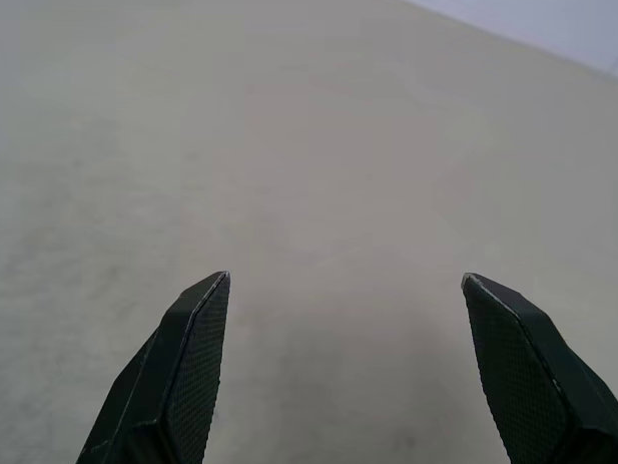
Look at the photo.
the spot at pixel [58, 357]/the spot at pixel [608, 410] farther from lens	the spot at pixel [58, 357]
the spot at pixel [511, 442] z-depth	7.7 cm
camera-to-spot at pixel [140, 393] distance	6.4 cm
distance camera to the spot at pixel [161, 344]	7.2 cm
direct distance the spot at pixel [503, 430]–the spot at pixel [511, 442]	0.3 cm
